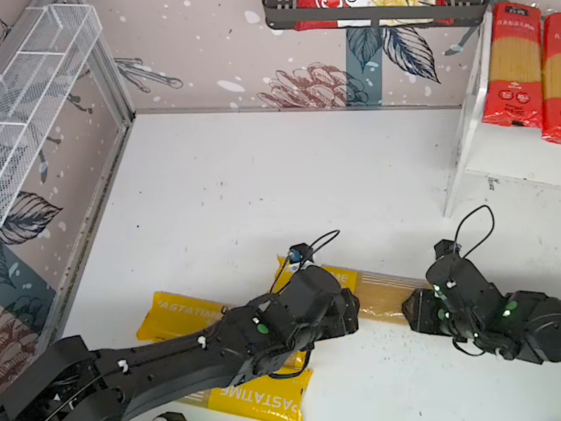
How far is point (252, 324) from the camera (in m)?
0.633
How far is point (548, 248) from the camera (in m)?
0.993
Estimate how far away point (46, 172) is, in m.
0.973
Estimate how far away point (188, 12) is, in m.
1.080
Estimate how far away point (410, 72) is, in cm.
121.6
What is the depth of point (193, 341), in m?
0.557
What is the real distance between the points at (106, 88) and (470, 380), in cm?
99.3
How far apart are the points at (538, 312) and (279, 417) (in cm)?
43.5
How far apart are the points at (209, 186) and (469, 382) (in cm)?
63.9
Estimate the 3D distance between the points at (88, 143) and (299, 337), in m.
0.752
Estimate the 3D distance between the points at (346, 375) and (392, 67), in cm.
68.3
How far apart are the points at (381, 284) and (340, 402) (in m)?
0.208
